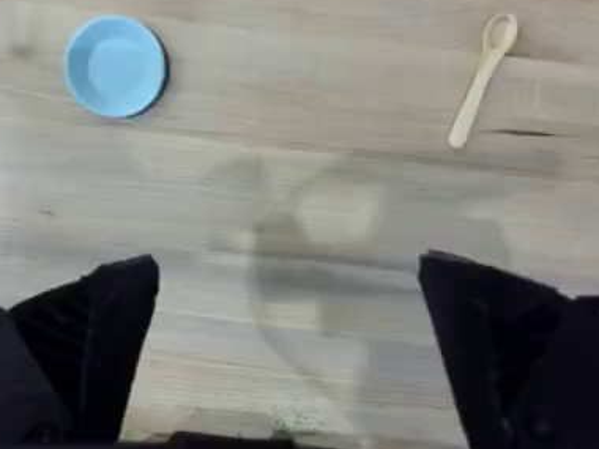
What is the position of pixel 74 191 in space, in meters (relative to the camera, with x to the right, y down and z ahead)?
(-0.183, -0.027, 0.464)

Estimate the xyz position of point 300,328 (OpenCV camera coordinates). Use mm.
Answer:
(0, 86, 474)

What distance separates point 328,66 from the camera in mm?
459

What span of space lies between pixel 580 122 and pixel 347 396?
29.0cm

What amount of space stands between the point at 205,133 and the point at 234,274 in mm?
117

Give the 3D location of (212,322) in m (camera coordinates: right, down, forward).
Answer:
(-0.072, 0.081, 0.473)

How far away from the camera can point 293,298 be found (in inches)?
18.58

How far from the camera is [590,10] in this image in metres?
0.457

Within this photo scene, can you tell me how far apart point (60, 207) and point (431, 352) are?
0.325 metres

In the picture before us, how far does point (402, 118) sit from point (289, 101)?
9.1cm

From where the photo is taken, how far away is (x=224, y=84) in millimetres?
459

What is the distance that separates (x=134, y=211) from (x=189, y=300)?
8.5 cm

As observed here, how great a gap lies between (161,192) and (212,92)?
0.298 feet

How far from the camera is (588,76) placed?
0.461 meters

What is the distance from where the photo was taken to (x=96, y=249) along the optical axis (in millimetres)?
468

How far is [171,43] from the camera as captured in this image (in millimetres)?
456

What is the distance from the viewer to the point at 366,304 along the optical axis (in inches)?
18.61

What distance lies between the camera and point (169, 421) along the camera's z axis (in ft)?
1.570
